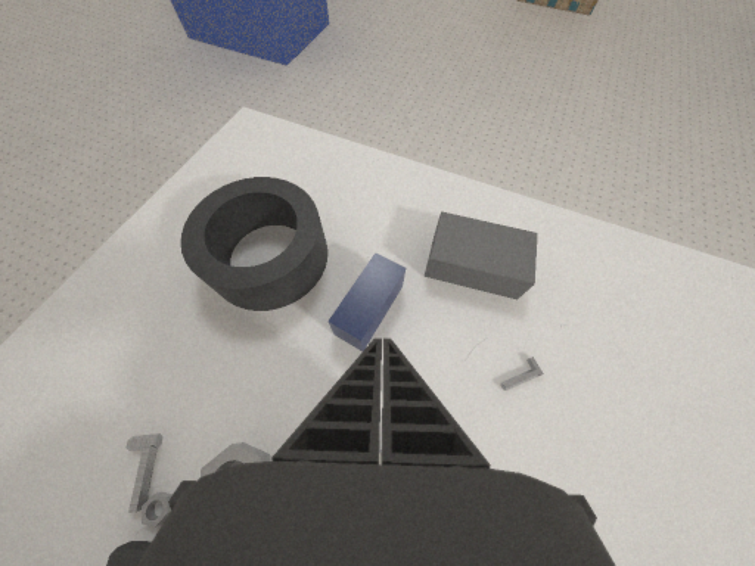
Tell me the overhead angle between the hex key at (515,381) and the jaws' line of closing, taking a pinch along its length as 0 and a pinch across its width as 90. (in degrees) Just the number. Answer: 23
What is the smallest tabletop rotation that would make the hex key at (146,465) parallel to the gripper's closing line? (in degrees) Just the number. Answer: 83
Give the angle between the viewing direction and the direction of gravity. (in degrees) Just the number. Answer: 26
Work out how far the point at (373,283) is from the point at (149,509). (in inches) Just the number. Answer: 8.5
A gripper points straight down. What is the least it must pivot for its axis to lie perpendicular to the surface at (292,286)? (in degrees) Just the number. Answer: 90
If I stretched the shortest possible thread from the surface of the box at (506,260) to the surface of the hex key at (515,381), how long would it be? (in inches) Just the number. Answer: 2.0
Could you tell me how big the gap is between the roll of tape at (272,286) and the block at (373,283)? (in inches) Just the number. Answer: 1.6
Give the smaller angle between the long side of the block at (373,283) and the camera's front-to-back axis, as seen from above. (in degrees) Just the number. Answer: 30
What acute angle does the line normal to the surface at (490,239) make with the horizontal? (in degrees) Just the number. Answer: 90
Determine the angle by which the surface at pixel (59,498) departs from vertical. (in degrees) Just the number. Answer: 90
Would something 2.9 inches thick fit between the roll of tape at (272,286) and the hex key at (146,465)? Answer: yes
